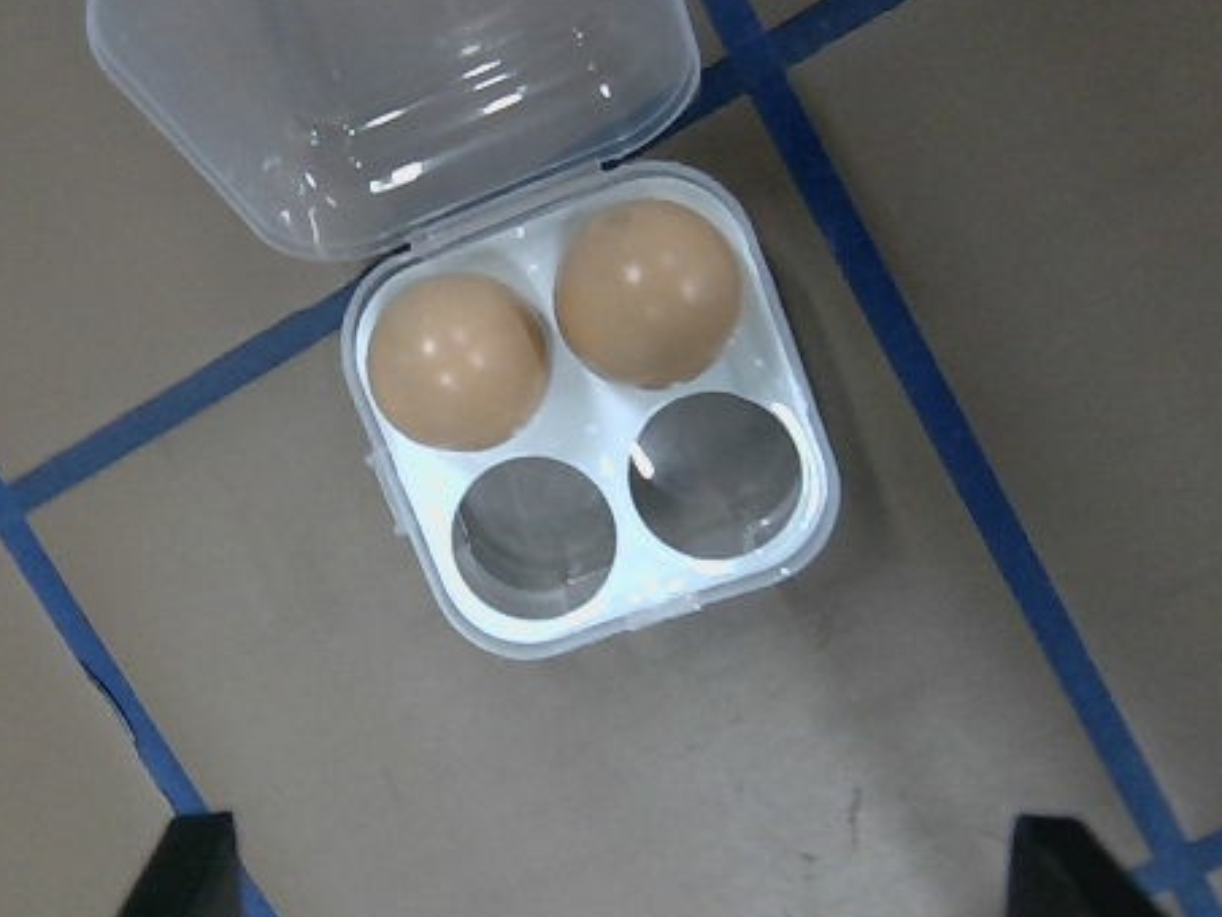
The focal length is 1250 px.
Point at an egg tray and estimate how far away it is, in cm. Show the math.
Pixel: (636, 507)
Edge pixels: (512, 199), (657, 621)
Span in pixels = √((657 - 512)² + (621 - 199)²) = 446 px
True span ≈ 10.7 cm
Distance from the camera = focal length · true span / span in pixels = 1250 · 10.7 / 446 = 30.0 cm
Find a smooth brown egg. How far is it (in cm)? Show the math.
Pixel: (458, 363)
Edge pixels: (369, 362), (547, 362)
Span in pixels = 547 - 369 = 178 px
True span ≈ 3.9 cm
Distance from the camera = focal length · true span / span in pixels = 1250 · 3.9 / 178 = 27.4 cm
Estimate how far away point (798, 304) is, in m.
0.315
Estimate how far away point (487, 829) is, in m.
0.356
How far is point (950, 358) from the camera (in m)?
0.313
